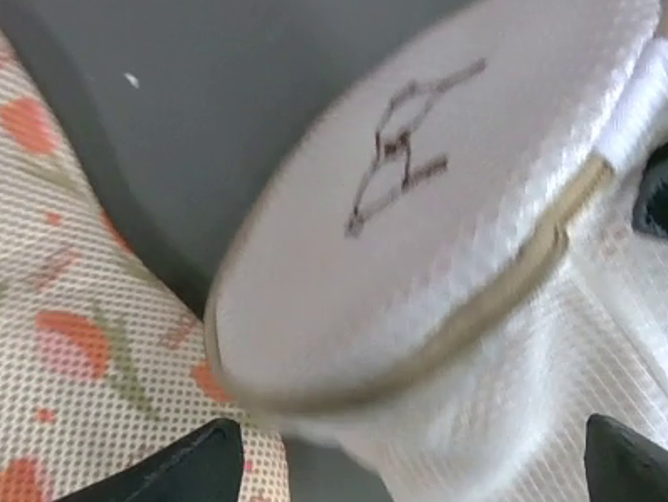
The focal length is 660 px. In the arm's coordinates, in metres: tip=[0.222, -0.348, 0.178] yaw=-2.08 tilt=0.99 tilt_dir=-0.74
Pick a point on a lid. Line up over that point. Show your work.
Lid: pixel (422, 180)
Where the gripper would land: (400, 431)
Offset right in the picture: about 0.006 m
Offset up in the picture: about 0.062 m
Picture right, in the arm's axes = (cos(yaw), sin(yaw)) = (cos(-2.08), sin(-2.08)) = (-0.487, -0.873)
Picture up, in the arm's axes = (-sin(yaw), cos(yaw)) = (0.873, -0.487)
Move = offset right * picture right + offset up * picture up = 0.006 * (-0.487, -0.873) + 0.062 * (0.873, -0.487) = (0.051, -0.035) m
Target = tip + move = (0.222, -0.348) + (0.051, -0.035) = (0.273, -0.383) m
Distance to move = sqrt(0.051^2 + (-0.035)^2) = 0.062 m
Lined up already (within 0.02 m)? 0.062 >= 0.02, so no
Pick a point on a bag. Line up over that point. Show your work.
Bag: pixel (462, 296)
Where the gripper would land: (400, 431)
Offset right in the picture: about 0.006 m
Offset up in the picture: about 0.028 m
Picture right, in the arm's axes = (cos(yaw), sin(yaw)) = (cos(-2.08), sin(-2.08)) = (-0.487, -0.873)
Picture up, in the arm's axes = (-sin(yaw), cos(yaw)) = (0.873, -0.487)
Move = offset right * picture right + offset up * picture up = 0.006 * (-0.487, -0.873) + 0.028 * (0.873, -0.487) = (0.022, -0.019) m
Target = tip + move = (0.222, -0.348) + (0.022, -0.019) = (0.244, -0.367) m
Distance to move = sqrt(0.022^2 + (-0.019)^2) = 0.029 m
Lined up already (within 0.02 m)? 0.029 >= 0.02, so no
